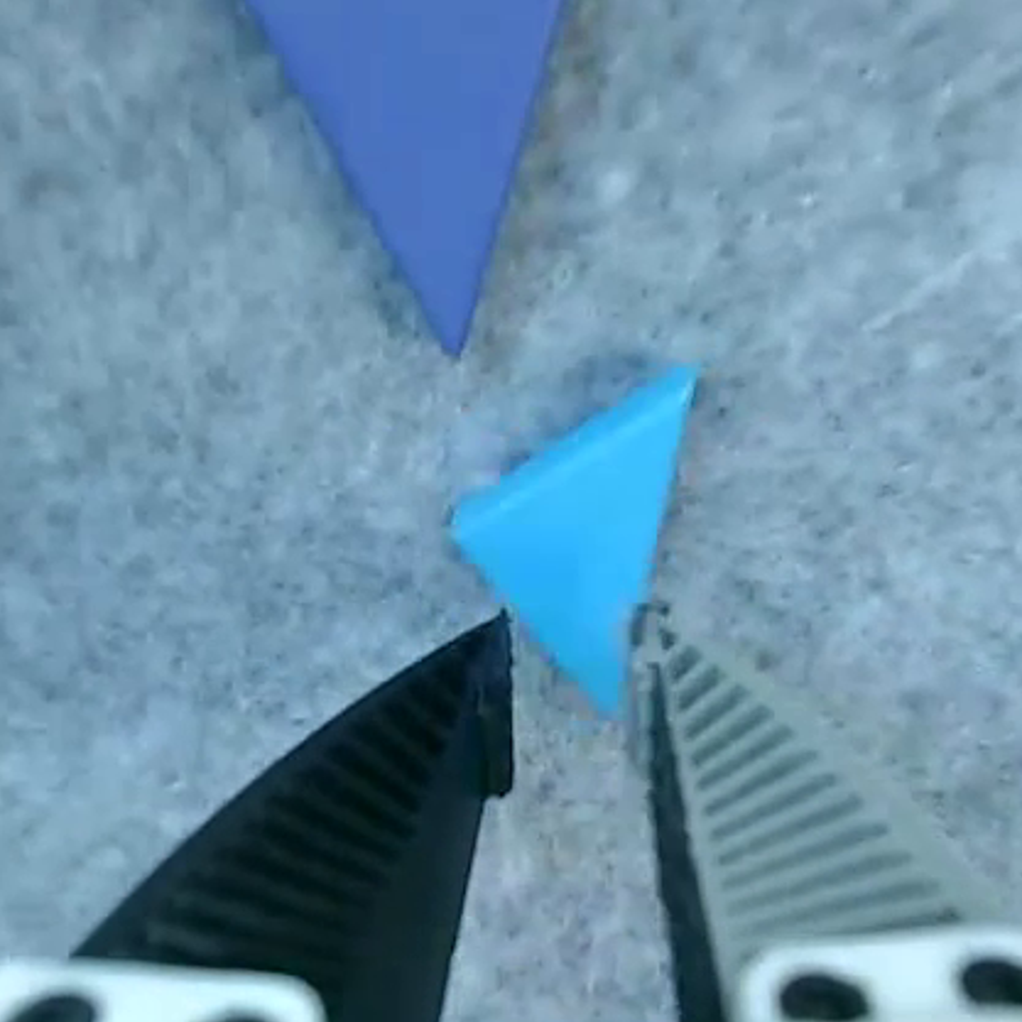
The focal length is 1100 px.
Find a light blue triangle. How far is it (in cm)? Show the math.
Position in the image: (584, 523)
Opposite edges: (464, 496), (655, 541)
Size in pixels = √((655 - 464)² + (541 - 496)²) = 196 px
Physical size ≈ 2.4 cm
Depth = focal length × physical size / size in pixels = 1100 × 2.4 / 196 = 13.5 cm
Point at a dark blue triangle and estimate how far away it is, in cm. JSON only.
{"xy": [420, 69], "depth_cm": 10.8}
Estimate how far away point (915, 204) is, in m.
0.122
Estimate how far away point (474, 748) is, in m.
0.115
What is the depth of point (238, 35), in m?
0.115
